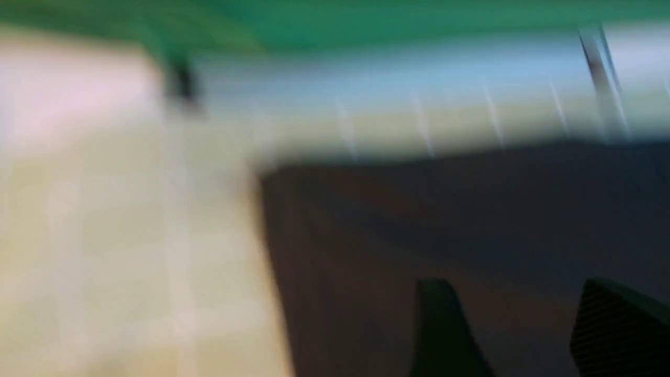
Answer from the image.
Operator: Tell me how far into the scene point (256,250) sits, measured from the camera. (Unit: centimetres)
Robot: ~23.4 cm
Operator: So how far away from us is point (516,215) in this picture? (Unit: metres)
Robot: ~0.260 m
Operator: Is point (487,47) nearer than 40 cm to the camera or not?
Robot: yes
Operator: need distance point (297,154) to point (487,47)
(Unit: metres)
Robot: ~0.138 m
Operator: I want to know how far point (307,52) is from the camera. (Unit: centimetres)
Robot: ~26.0 cm
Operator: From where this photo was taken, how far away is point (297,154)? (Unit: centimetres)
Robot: ~24.9 cm
